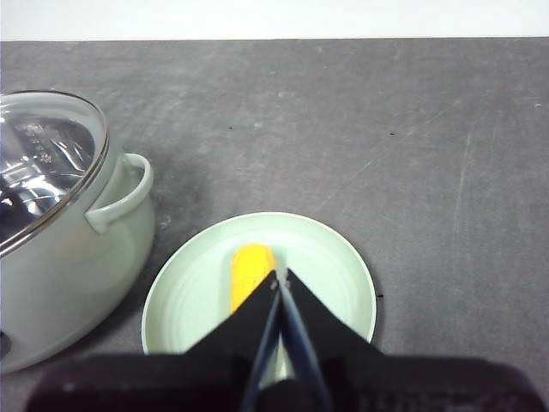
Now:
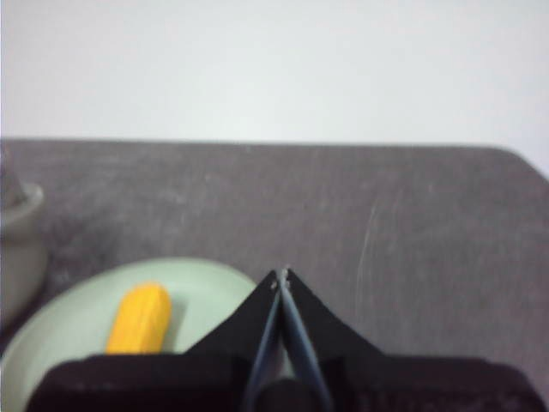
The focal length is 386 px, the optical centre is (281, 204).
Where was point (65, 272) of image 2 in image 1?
[168, 216]
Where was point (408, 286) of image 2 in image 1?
[508, 240]
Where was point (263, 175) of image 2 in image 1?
[341, 89]
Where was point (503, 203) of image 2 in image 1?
out of view
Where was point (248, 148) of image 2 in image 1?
[319, 48]
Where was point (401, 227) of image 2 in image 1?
[502, 163]
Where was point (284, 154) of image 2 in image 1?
[361, 57]
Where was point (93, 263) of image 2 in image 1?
[189, 204]
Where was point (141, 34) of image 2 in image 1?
out of view
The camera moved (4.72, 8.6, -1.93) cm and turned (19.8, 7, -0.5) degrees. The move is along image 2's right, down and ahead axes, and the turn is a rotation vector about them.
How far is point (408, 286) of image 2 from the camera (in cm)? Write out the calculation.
In image 1: (508, 240)
Lens distortion: small
Corrected for the turn = (508, 240) rotated by (-19.8, -7, 0.5) degrees = (465, 380)
Shift in y = 380 − 286 = 94 px
Pixels from centre = 380 − 204 = 176 px
Depth = (focal length × move down − pixels from centre × move ahead) / shift = (386 × 8.6 − 176 × (-1.93)) / 94 = (3319.6 − (-339.68)) / 94 = 3659.28 / 94 = 38.9 cm
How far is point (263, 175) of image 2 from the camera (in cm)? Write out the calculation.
In image 1: (341, 89)
Lens distortion: small
Corrected for the turn = (341, 89) rotated by (-19.8, -7, 0.5) degrees = (292, 227)
Shift in y = 227 − 175 = 52 px
Pixels from centre = 227 − 204 = 23 px
Depth = (focal length × move down − pixels from centre × move ahead) / shift = (386 × 8.6 − 23 × (-1.93)) / 52 = (3319.6 − (-44.39)) / 52 = 3363.99 / 52 = 64.7 cm
